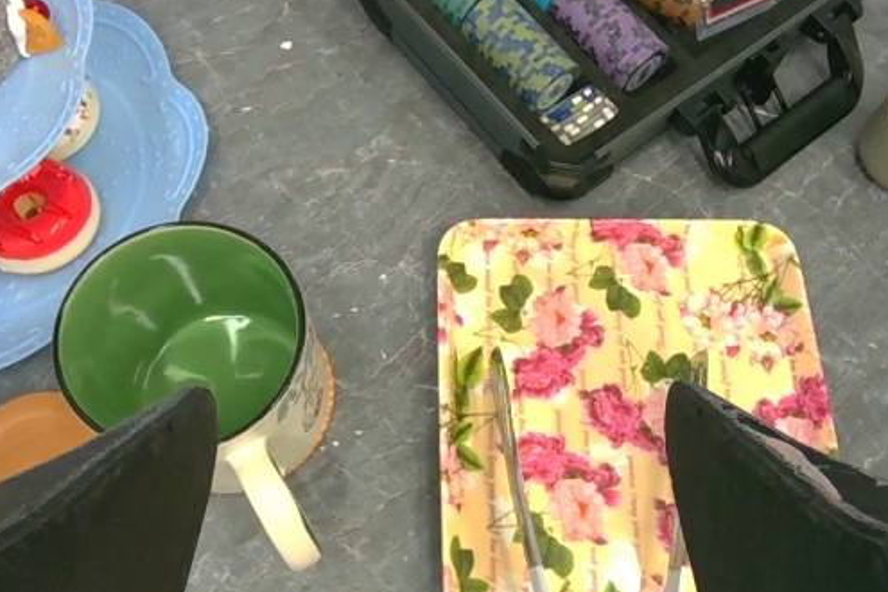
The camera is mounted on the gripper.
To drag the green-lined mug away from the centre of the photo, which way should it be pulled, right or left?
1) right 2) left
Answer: 2) left
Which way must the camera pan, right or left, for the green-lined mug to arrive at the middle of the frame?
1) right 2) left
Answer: 2) left
